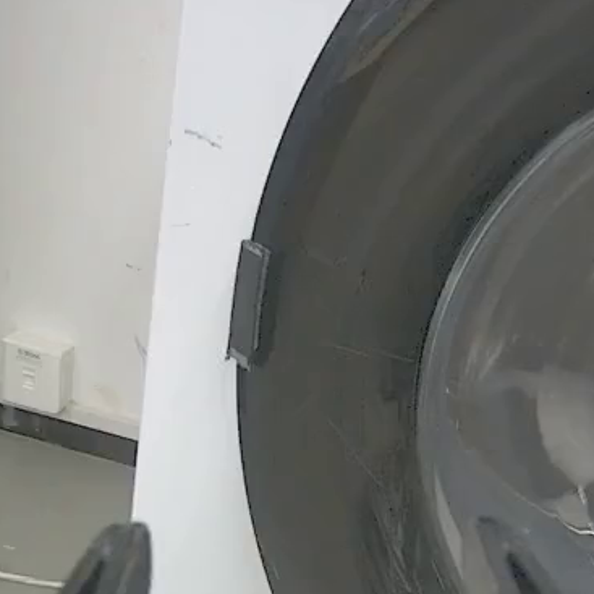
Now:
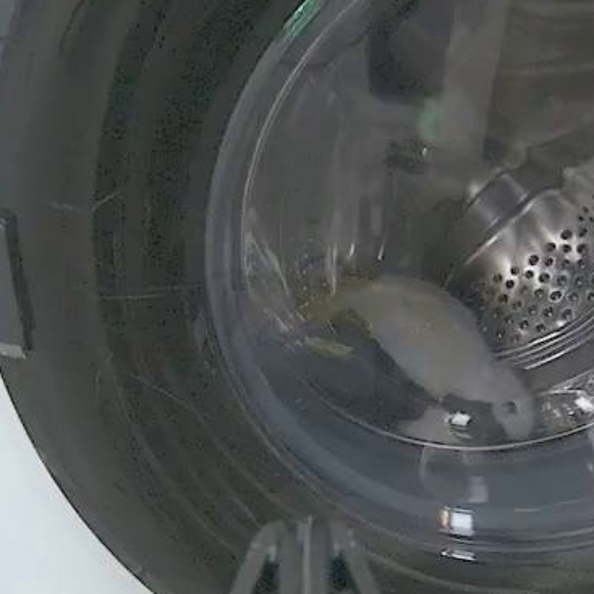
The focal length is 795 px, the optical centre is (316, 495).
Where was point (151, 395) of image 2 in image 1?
[358, 427]
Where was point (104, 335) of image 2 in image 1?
[332, 367]
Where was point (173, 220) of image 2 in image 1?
[415, 279]
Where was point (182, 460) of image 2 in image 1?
[370, 489]
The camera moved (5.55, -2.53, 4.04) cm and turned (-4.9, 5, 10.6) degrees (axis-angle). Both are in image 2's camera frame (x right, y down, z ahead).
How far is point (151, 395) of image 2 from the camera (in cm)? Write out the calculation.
In image 1: (358, 427)
Lens distortion: small
Corrected for the turn = (358, 427) rotated by (4.9, -5, -10.6) degrees = (269, 358)
Disparity in x = 269 - 151 = 118 px
Pixels from centre = 269 - 316 = -47 px
Depth = (focal length * move right - pixels from centre * move ahead) / disparity = (795 * 5.55 - (-47) * 4.04) / 118 = (4412.25 - (-189.88)) / 118 = 4602.13 / 118 = 39.0 cm
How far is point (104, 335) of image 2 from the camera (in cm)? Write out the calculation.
In image 1: (332, 367)
Lens distortion: small
Corrected for the turn = (332, 367) rotated by (4.9, -5, -10.6) degrees = (232, 302)
Disparity in x = 232 - 104 = 128 px
Pixels from centre = 232 - 316 = -84 px
Depth = (focal length * move right - pixels from centre * move ahead) / disparity = (795 * 5.55 - (-84) * 4.04) / 128 = (4412.25 - (-339.36)) / 128 = 4751.61 / 128 = 37.1 cm
